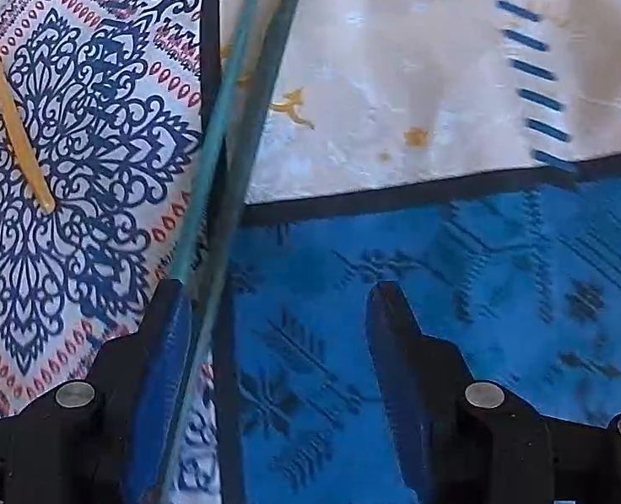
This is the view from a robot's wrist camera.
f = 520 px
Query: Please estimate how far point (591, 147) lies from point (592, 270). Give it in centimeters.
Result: 3.7 cm
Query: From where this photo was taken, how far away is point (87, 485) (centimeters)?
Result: 6.8 cm
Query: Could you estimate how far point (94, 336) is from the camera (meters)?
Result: 0.161 m
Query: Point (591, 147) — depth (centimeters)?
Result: 13.9 cm
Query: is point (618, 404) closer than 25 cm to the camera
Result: yes
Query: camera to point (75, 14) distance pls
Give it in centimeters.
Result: 18.5 cm
